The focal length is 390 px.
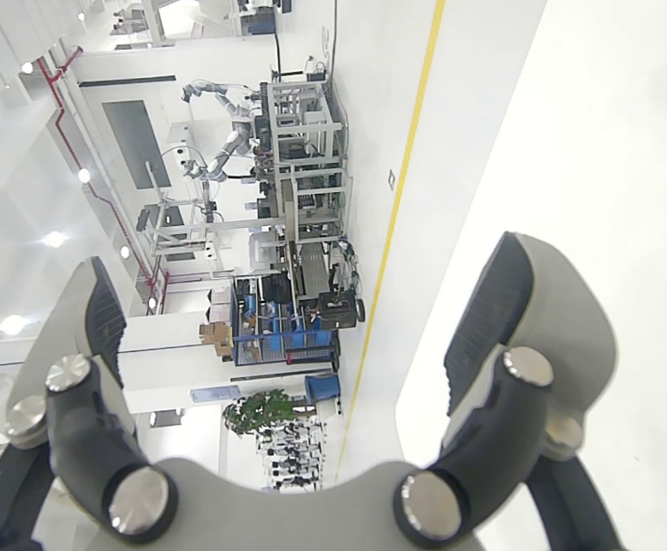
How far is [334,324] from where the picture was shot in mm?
4474

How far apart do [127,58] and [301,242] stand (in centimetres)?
441.5

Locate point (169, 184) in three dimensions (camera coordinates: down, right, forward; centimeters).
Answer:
(-171.5, -309.4, 663.1)

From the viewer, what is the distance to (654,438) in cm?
27.6

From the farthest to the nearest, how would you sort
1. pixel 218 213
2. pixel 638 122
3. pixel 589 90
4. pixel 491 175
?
1. pixel 218 213
2. pixel 491 175
3. pixel 589 90
4. pixel 638 122

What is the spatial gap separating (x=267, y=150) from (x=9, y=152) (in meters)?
3.137

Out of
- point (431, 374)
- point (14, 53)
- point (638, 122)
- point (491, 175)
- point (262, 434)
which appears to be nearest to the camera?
point (638, 122)

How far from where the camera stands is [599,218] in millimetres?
284

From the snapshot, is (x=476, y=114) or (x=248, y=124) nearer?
(x=476, y=114)

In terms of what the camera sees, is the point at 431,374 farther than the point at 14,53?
No

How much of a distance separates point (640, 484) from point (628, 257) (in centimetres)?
14.9

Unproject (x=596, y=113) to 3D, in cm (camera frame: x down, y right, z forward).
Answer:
(-11.2, 17.5, 27.0)

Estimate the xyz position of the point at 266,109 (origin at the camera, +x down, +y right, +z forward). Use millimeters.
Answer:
(-1931, -788, 4135)

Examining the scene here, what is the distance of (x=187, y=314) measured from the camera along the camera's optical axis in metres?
6.456

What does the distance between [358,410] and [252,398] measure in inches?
84.69

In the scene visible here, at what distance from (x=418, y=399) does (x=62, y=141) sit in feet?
22.147

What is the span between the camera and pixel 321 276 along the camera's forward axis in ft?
15.484

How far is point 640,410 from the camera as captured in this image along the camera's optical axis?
0.926 ft

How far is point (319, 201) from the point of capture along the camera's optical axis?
462.6 cm

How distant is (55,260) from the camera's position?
5231mm

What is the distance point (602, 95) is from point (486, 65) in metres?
1.504

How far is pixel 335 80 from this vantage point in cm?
416.5

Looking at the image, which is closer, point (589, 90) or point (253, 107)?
point (589, 90)
